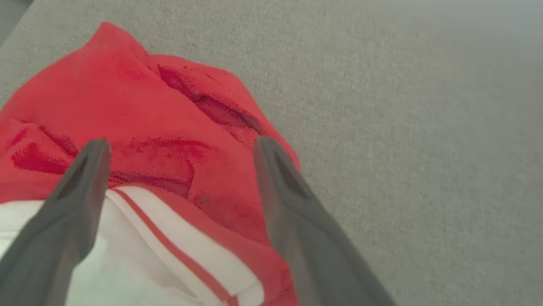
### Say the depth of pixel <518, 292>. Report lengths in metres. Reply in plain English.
Pixel <518, 292> is at a depth of 0.261 metres.

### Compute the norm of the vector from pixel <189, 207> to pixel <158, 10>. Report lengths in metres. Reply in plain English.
The distance of pixel <189, 207> from pixel <158, 10> is about 0.205 metres.

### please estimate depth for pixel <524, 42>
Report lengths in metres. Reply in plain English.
In camera coordinates, pixel <524, 42> has a depth of 0.500 metres.

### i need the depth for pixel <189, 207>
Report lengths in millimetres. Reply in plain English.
Pixel <189, 207> lies at roughly 152 millimetres from the camera.

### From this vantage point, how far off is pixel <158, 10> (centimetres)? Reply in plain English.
In this image, the depth of pixel <158, 10> is roughly 28.6 centimetres.

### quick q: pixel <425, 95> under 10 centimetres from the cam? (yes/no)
no

